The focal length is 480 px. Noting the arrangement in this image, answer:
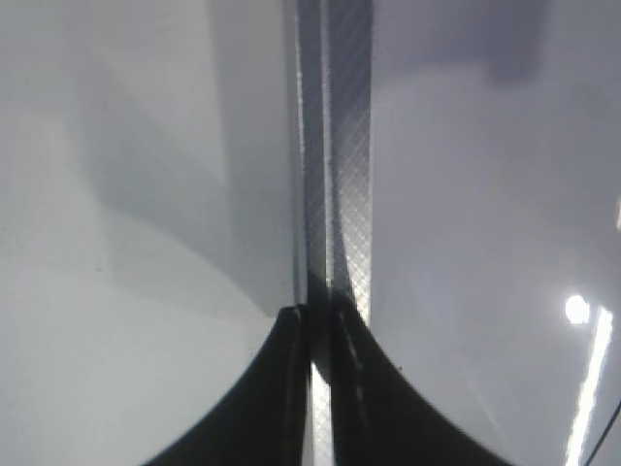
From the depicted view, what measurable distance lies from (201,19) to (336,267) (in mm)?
66

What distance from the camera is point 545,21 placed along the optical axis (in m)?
0.114

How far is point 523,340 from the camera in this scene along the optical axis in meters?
0.150

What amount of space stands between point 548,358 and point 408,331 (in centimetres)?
5.0

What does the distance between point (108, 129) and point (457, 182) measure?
8.8 cm

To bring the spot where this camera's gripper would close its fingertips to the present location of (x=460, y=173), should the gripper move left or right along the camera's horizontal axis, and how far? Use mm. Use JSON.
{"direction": "right", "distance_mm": 37}

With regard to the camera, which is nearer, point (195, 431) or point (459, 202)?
point (195, 431)

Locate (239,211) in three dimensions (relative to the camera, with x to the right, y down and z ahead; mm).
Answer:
(-18, -2, 122)

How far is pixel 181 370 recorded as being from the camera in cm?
13.7

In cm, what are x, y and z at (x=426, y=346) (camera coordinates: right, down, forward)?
(3.5, 3.9, 14.6)

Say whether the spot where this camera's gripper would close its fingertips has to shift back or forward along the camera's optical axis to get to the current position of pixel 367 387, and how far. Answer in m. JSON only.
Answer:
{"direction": "back", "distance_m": 0.038}

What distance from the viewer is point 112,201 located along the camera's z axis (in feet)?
0.384

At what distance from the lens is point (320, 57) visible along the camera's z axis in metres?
0.108

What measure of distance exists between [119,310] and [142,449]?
49 millimetres

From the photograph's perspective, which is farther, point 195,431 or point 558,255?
point 558,255

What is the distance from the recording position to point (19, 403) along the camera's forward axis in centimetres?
13.5

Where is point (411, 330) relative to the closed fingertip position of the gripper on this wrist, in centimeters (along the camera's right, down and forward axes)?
(2.8, -0.1, 2.3)

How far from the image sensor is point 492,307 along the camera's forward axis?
0.144m

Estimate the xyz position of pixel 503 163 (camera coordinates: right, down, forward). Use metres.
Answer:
(0.051, -0.014, 0.127)

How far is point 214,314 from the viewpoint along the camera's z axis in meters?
0.132

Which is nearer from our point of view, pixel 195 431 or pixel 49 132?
pixel 195 431

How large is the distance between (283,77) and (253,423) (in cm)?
7.5

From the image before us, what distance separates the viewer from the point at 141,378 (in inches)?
5.38

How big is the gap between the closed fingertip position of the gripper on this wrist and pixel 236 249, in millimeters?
35

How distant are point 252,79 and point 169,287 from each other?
0.059 metres
